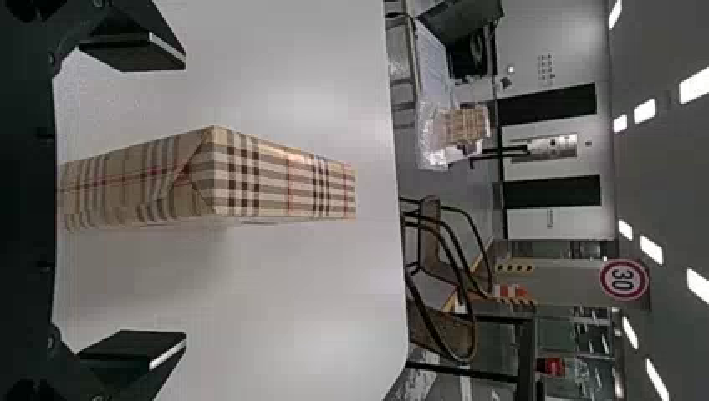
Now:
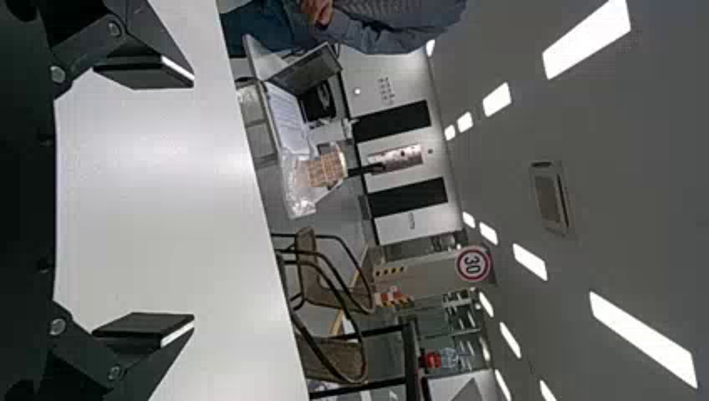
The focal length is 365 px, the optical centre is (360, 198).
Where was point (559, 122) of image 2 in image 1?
out of view
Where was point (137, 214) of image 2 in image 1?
[256, 60]
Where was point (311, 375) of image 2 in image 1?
[415, 340]
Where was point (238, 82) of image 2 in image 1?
[387, 18]
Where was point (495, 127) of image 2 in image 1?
[689, 118]
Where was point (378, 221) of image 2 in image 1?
[511, 213]
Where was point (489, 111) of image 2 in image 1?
[685, 97]
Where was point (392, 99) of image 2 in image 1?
[551, 80]
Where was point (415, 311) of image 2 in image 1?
[536, 318]
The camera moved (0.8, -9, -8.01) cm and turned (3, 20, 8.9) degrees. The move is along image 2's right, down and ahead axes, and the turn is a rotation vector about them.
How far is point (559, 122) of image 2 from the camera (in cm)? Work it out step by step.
Same point in image 1: out of view, so can't triangulate
Depth by eye: about 353.5 cm
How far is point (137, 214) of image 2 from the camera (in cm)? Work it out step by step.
Same point in image 1: (256, 60)
Lens distortion: small
Without the rotation = (256, 60) rotated by (-3, -20, -8.9) degrees = (76, 89)
Disparity in y = 89 - 214 = -125 px
Pixels from centre = 89 - 198 = -109 px
Depth = (focal length * move down - pixels from centre * move ahead) / disparity = (365 * (-9) - (-109) * (-8.01)) / (-125) = (-3285 - 873.09) / (-125) = -4158.09 / (-125) = 33.3 cm
